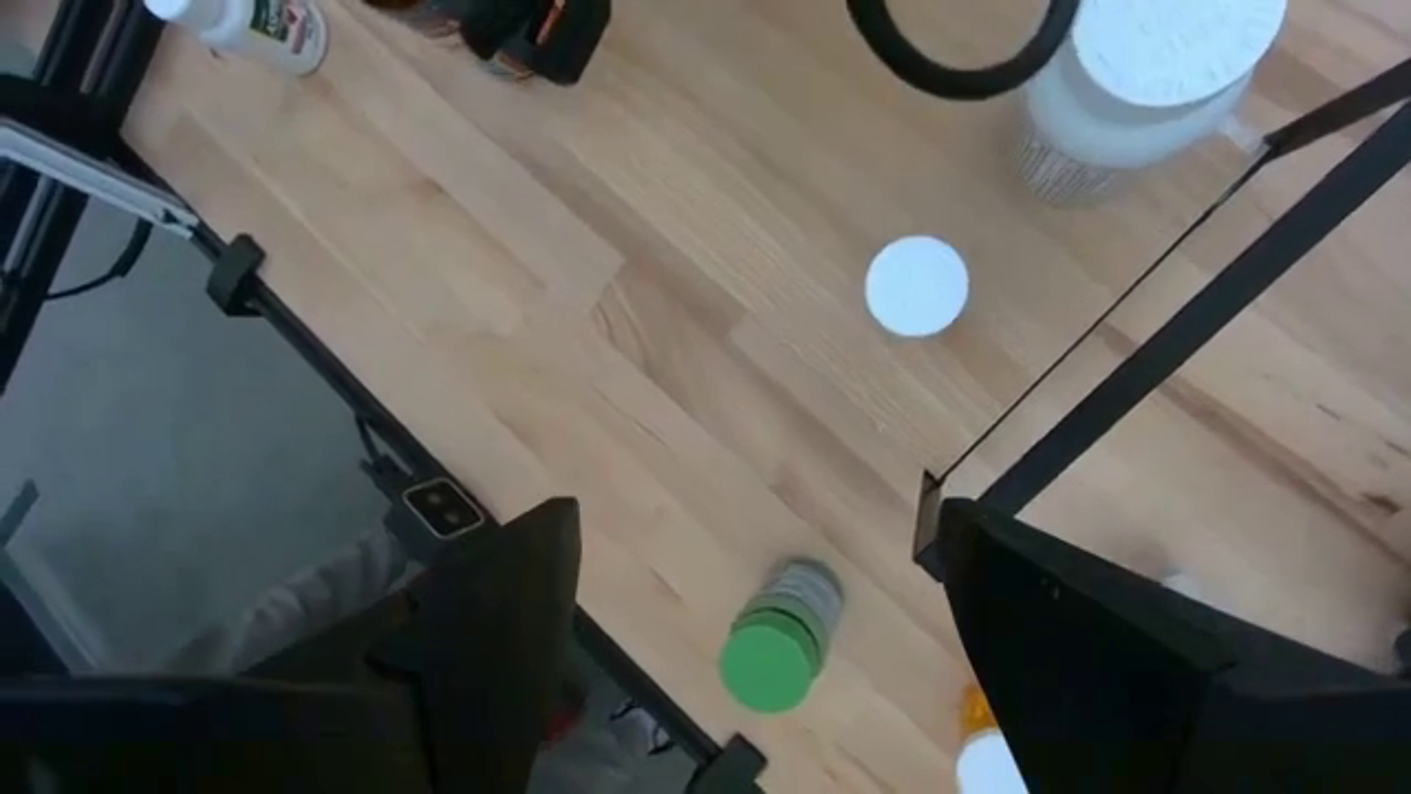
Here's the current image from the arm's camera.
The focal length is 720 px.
The breadth of the large white cap near column 918, row 279 is about 3.9cm.
Between the green cap near column 772, row 662 and the white bottle near column 272, row 31, the nearer to the camera turns out to be the green cap.
From the lens, the large white cap near column 918, row 279 is about 28.8cm away.
Width-wise, the green cap near column 772, row 662 comes in at 4.3cm.
